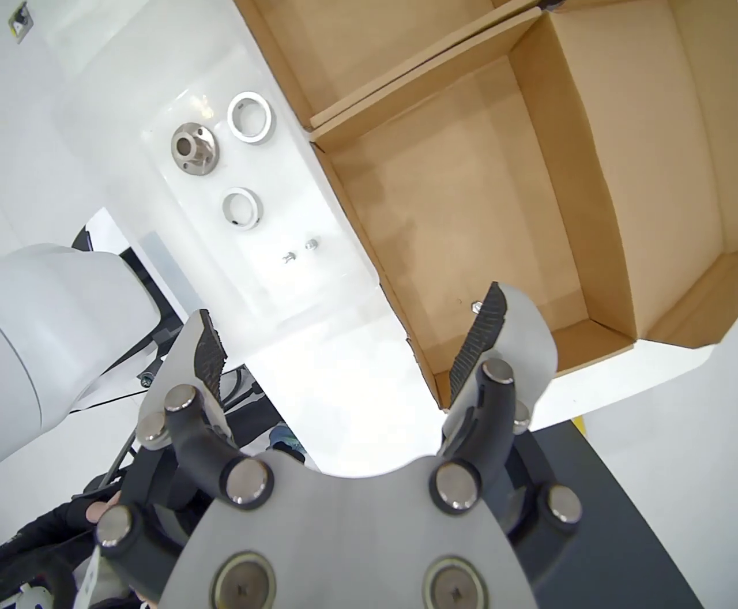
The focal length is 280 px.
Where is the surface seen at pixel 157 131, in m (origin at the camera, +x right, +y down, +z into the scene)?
(-0.231, -0.190, 0.314)

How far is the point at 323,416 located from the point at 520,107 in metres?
0.461

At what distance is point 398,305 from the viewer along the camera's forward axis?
32.5 centimetres

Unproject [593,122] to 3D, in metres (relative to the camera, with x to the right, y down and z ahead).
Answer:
(0.196, -0.141, 0.210)

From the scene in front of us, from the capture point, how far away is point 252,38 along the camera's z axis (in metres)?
0.205

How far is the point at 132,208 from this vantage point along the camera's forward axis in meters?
0.275

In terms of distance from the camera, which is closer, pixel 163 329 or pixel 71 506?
pixel 163 329

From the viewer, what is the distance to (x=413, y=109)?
0.909 feet

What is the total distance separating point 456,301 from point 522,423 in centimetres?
27.2

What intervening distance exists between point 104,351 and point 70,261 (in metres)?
0.129

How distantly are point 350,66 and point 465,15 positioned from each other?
0.120 m

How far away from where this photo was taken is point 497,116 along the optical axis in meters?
0.271

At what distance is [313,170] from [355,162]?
97 mm

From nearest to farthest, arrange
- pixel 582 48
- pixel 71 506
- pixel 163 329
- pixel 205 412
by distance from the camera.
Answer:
pixel 205 412 < pixel 582 48 < pixel 163 329 < pixel 71 506

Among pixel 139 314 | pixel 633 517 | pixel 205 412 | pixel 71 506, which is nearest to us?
pixel 205 412

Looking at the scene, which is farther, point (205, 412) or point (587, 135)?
point (587, 135)

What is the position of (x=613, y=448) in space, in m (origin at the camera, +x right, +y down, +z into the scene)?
(1.169, 0.701, 1.149)

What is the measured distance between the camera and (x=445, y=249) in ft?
1.043

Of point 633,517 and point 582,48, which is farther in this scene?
point 633,517

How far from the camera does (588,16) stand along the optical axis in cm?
19.3

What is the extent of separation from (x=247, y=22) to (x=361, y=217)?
19.2 cm

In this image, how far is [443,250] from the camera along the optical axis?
0.319 meters

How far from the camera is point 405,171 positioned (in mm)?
297
